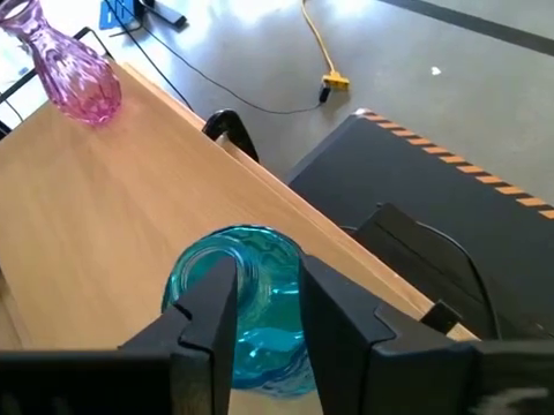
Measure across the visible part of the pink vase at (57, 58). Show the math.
Real size ≈ 4.3 cm
Edges: (39, 77), (76, 40)
Size in pixels = √((76 − 39)² + (77 − 40)²) = 52 px
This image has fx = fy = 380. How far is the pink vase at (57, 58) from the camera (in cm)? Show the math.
Distance from the camera = focal length × real size / size in pixels = 380 × 4.3 / 52 = 31.4 cm
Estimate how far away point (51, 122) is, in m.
0.378
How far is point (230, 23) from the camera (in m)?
2.033
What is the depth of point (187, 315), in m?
0.069
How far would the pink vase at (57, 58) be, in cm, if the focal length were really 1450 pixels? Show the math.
Distance from the camera = focal length × real size / size in pixels = 1450 × 4.3 / 52 = 119.9 cm
